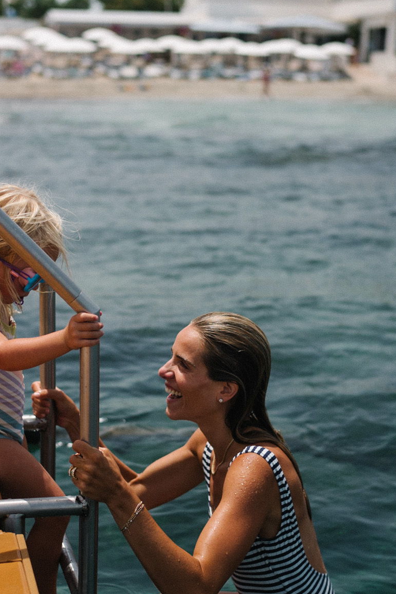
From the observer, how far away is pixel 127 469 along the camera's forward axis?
324cm

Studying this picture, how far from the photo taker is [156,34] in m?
69.6

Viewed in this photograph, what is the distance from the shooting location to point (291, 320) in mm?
8567

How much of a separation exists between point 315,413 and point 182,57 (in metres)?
56.6

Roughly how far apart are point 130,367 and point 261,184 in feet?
39.8

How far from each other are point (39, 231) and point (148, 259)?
28.1 ft

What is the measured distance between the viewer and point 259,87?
46401mm

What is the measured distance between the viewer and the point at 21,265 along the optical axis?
274 centimetres

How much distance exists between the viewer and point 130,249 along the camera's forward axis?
11837mm

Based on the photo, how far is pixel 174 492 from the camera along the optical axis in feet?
10.2

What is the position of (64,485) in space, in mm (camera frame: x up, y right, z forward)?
(-1038, -739, 5048)

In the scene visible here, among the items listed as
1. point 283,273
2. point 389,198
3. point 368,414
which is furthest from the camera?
point 389,198

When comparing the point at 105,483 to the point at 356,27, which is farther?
the point at 356,27

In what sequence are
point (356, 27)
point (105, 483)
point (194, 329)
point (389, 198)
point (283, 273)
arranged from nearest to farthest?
point (105, 483) < point (194, 329) < point (283, 273) < point (389, 198) < point (356, 27)

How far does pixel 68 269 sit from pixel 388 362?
16.5 ft

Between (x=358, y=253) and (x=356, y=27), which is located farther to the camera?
(x=356, y=27)

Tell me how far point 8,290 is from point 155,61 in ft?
194

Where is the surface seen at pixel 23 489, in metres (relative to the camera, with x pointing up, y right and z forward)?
(-0.60, -0.54, 2.83)

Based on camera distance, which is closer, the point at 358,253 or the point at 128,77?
the point at 358,253

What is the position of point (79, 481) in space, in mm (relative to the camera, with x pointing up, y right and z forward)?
(-467, -300, 2317)

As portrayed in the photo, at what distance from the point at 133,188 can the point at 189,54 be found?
43886 mm

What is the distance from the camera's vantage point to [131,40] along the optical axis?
2672 inches

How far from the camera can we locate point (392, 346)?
7.74 m
